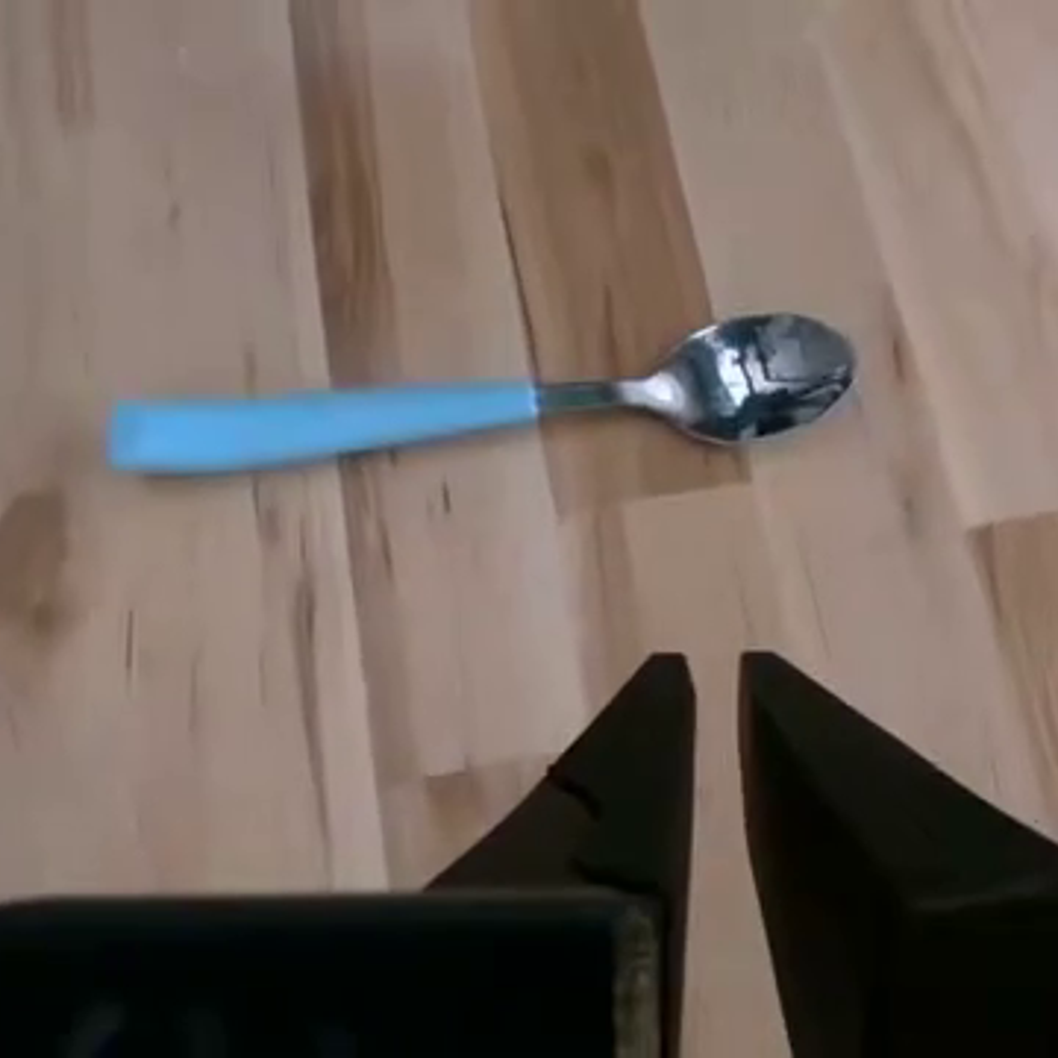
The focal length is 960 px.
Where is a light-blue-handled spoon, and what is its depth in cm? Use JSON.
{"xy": [750, 380], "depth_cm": 20.7}
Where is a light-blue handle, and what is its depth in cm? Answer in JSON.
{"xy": [263, 430], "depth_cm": 19.7}
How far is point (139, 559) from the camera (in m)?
0.197
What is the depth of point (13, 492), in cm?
19.9
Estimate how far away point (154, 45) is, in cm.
23.2
